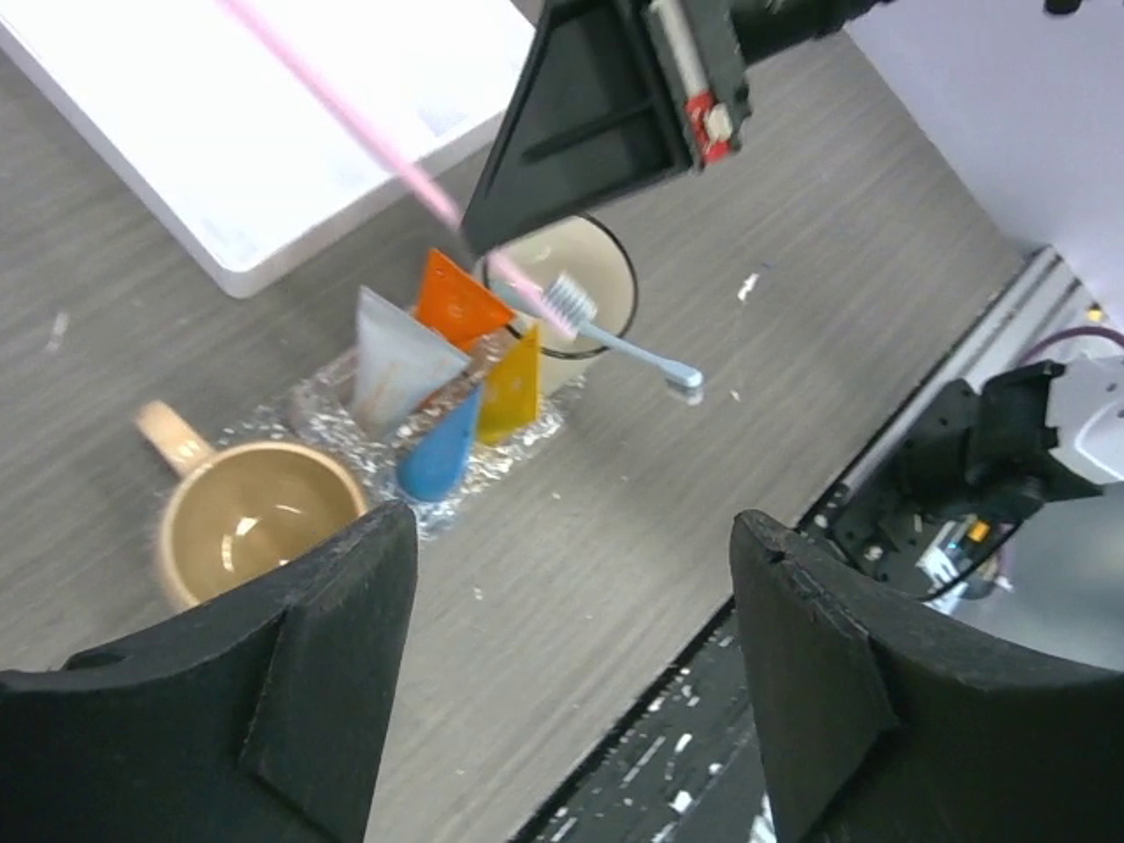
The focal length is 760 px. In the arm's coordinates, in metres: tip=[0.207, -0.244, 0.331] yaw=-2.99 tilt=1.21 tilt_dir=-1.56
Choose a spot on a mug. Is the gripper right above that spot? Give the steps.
Mug: pixel (264, 499)
Spot straight below the gripper: (385, 620)
Gap right in the image ≈ -0.070 m
Gap up in the image ≈ 0.058 m
Image right, in the arm's axes = (cos(yaw), sin(yaw)) = (cos(-2.99), sin(-2.99)) = (-0.989, -0.151)
Image up, in the arm's axes = (-sin(yaw), cos(yaw)) = (0.151, -0.989)
Move = gap right × image right + gap up × image up = -0.070 × (-0.989, -0.151) + 0.058 × (0.151, -0.989) = (0.078, -0.047) m
New position = tip + move = (0.207, -0.244) + (0.078, -0.047) = (0.285, -0.291) m
Distance to move = √(0.078² + (-0.047)²) = 0.091 m
Lined up (within 0.02 m)? 0.091 ≥ 0.02, so no
